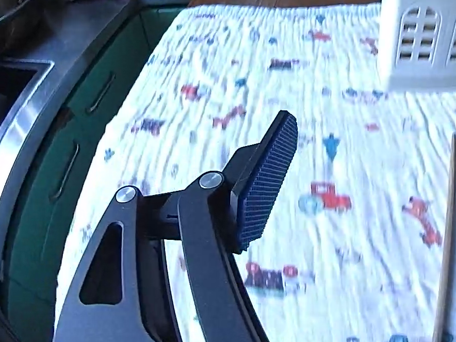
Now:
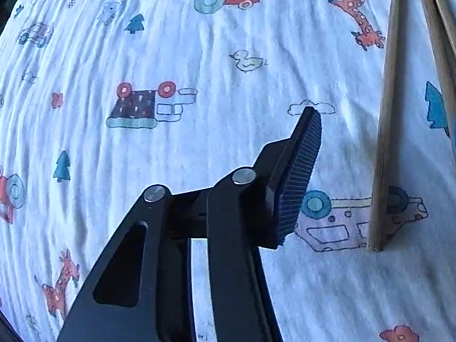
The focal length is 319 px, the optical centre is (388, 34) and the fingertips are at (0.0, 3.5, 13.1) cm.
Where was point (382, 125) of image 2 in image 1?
[439, 297]
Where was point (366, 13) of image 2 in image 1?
[429, 218]
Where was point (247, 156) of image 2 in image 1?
[357, 318]
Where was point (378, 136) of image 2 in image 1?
[437, 304]
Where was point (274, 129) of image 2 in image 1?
[373, 301]
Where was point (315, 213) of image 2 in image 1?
out of view
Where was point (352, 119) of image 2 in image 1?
[421, 294]
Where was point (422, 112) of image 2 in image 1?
out of view
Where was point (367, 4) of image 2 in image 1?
[429, 211]
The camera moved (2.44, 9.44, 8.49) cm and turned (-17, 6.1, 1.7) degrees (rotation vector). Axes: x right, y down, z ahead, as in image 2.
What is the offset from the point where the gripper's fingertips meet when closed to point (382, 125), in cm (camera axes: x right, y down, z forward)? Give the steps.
Same point in image 1: (439, 297)
Lens distortion: too large to triangulate
Depth by eye ≈ 14.4 cm
Right of the camera = (x − centre x) × depth ÷ focal length = (382 − 388) × 14.4 ÷ 319 = -0.3 cm
Down from the camera = (y − centre y) × depth ÷ focal length = (125 − 34) × 14.4 ÷ 319 = 4.1 cm
From the fingertips = (right, down, depth) − fingertips = (-0.3, 4.1, 14.4) − (0.0, 3.5, 13.1) = (-0.3, 0.6, 1.3) cm
Would closing now pinch that exact spot? maybe
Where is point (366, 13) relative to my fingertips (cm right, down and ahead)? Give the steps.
Same point in image 1: (429, 218)
Lens distortion: too large to triangulate
Depth by eye ≈ 19.7 cm
Right of the camera = (x − centre x) × depth ÷ focal length = (366 − 388) × 19.7 ÷ 319 = -1.4 cm
Down from the camera = (y − centre y) × depth ÷ focal length = (13 − 34) × 19.7 ÷ 319 = -1.3 cm
From the fingertips = (right, down, depth) − fingertips = (-1.4, -1.3, 19.7) − (0.0, 3.5, 13.1) = (-1.4, -4.8, 6.6) cm
Would closing now pinch that exact spot? no
